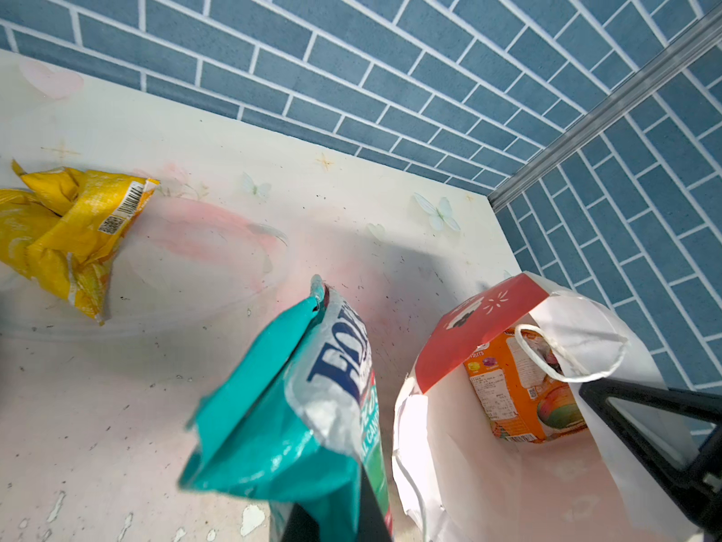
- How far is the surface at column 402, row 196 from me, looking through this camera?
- 0.571 m
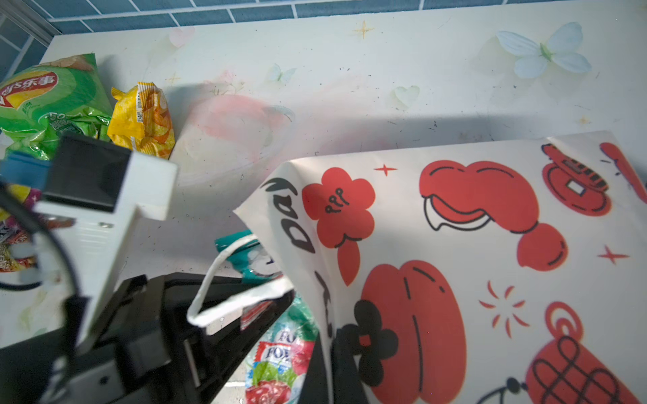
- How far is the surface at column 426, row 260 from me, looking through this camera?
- 0.123 m
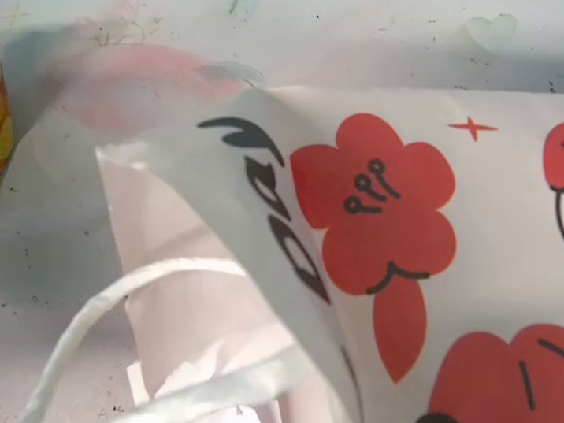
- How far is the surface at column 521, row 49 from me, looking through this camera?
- 0.333 m
